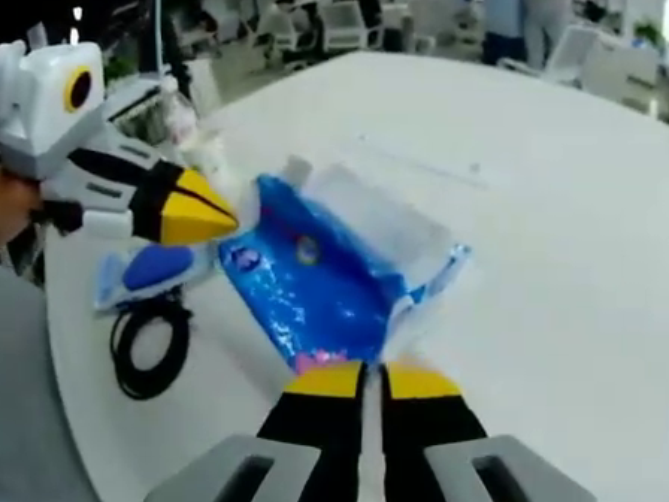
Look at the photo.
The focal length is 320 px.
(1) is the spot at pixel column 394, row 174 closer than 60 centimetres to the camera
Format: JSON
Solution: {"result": true}
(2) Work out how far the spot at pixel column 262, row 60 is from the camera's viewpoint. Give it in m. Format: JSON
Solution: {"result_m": 3.855}
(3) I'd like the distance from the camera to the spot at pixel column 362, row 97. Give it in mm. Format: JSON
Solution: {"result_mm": 645}
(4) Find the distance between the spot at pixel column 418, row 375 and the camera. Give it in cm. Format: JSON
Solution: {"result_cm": 9.7}
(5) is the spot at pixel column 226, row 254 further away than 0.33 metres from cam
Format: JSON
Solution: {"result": false}
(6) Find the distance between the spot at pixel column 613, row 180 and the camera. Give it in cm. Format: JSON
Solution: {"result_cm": 32.8}
